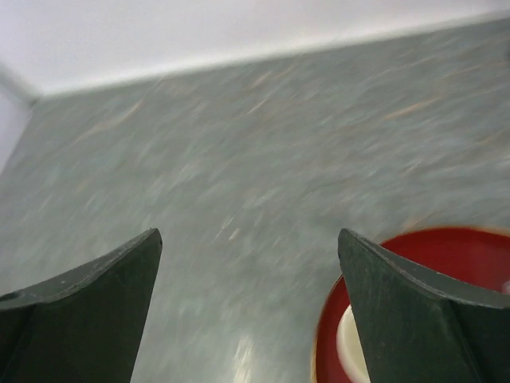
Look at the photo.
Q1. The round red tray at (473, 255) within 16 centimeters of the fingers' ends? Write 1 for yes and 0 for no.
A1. 0

